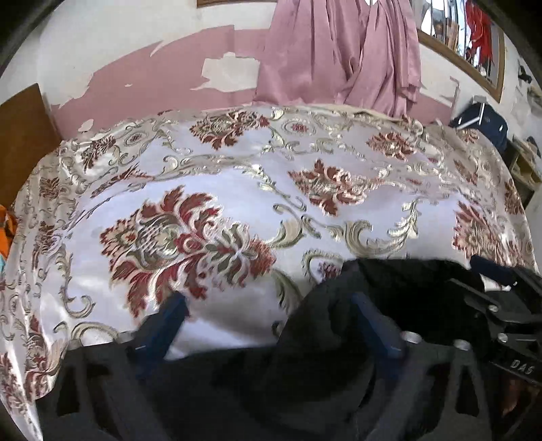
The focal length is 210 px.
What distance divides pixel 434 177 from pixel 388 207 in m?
0.226

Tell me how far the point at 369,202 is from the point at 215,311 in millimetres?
270

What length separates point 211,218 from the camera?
0.222 meters

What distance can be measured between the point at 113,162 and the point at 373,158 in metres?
0.681

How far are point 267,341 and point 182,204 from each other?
176 millimetres

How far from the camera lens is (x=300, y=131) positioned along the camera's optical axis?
1.523 ft

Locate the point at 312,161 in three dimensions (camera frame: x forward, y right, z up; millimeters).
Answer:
(413, 92, 156)

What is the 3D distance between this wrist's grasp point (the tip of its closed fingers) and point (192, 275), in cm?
8.6

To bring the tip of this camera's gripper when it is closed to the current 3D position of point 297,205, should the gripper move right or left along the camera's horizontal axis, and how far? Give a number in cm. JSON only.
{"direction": "right", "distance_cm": 4.2}

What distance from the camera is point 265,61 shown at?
57.2 cm

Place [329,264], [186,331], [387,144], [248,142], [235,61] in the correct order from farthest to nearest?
1. [235,61]
2. [387,144]
3. [248,142]
4. [329,264]
5. [186,331]

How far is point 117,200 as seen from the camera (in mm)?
230

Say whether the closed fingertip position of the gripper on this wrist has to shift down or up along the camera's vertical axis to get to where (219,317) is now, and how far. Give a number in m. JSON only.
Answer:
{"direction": "down", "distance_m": 0.035}

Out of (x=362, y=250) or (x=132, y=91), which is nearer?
(x=362, y=250)

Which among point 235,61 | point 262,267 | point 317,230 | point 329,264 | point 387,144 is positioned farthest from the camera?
point 235,61

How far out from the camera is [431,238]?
0.692 feet

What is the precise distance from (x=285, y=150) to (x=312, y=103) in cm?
42.8

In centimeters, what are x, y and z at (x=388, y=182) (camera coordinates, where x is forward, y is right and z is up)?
(34.6, 23.1, 10.3)

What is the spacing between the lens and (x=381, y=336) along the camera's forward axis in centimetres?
7.0

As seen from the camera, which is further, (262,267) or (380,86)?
(380,86)

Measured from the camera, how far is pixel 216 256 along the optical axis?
0.197m

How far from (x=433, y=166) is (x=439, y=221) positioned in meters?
0.272

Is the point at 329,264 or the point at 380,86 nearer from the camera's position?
the point at 329,264

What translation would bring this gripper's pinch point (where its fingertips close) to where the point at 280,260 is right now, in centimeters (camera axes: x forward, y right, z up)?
(8.3, 1.3, 1.0)

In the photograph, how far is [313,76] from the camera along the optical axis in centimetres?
59.6

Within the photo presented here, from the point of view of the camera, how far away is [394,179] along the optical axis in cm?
35.9

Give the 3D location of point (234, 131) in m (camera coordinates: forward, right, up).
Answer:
(0.442, -0.077, 0.242)
